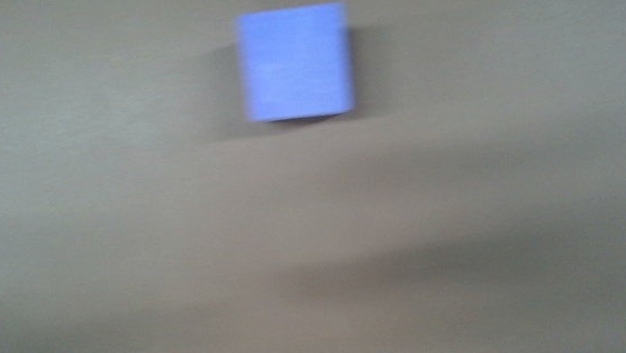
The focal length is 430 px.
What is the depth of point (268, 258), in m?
0.342
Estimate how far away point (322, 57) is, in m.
0.250
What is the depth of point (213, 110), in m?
0.316
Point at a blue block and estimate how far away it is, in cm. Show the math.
Pixel: (294, 50)
Endpoints: (289, 9), (301, 117)
Size in the image = √((301 − 289)² + (117 − 9)²) = 109 px
Real size ≈ 6.1 cm
Distance from the camera = focal length × real size ÷ size in the image = 430 × 6.1 ÷ 109 = 24.1 cm
